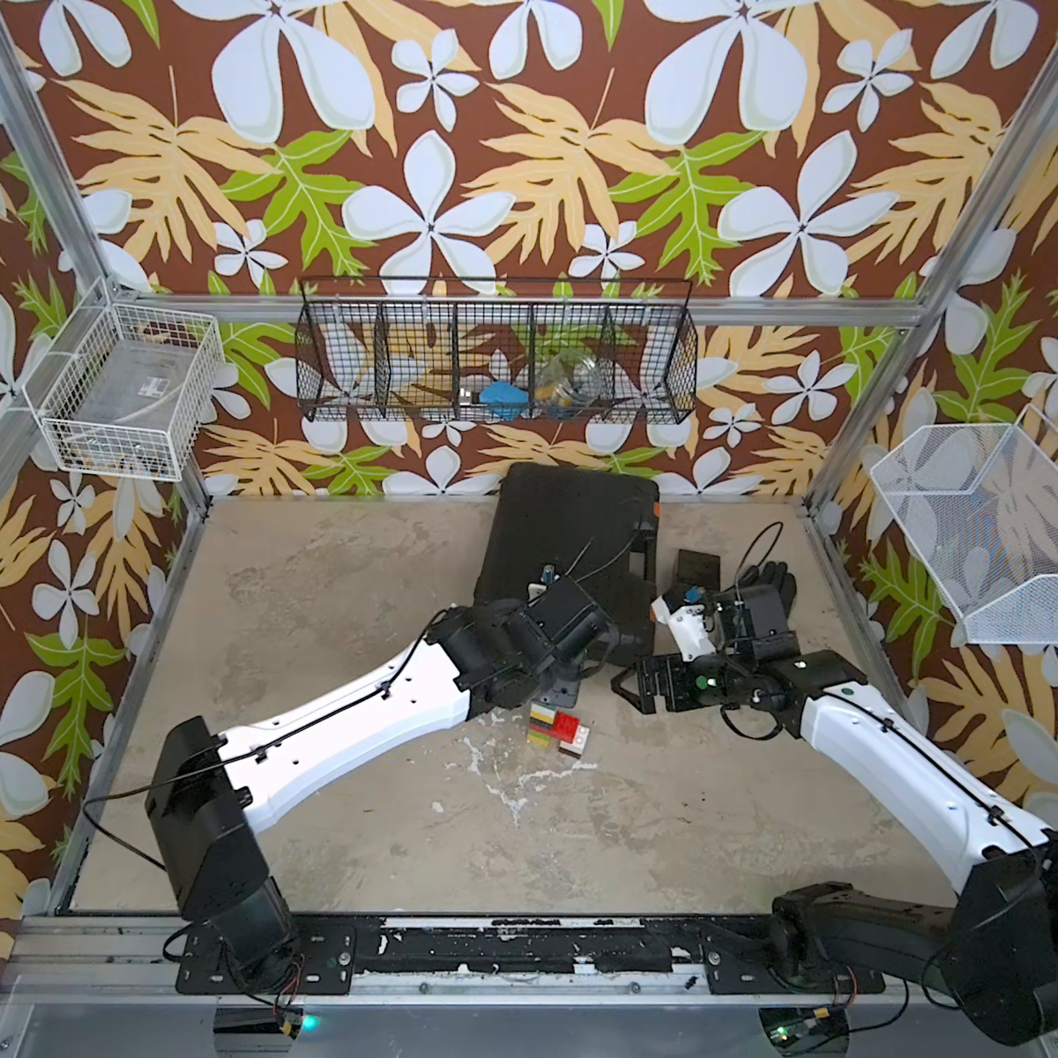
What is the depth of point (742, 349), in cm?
101.6
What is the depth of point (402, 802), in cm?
87.4
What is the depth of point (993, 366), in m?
0.842
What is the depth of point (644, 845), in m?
0.841
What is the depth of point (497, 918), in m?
0.790
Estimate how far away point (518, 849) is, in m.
0.840
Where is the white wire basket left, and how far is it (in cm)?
(118, 388), 86.9 cm
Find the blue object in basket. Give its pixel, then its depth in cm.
(501, 396), 95.9 cm
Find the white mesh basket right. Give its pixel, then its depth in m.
(1016, 533), 0.804 m
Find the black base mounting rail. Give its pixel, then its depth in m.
(726, 956), 0.752 m
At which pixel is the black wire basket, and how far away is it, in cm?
(420, 348), 97.5 cm
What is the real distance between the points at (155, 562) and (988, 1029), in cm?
116.4
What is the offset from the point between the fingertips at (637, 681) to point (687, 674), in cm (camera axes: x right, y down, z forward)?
3.2, -2.6, -10.0
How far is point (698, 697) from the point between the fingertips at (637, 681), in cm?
11.5
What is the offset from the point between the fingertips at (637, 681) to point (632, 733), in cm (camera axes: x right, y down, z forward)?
1.6, 9.1, 9.3
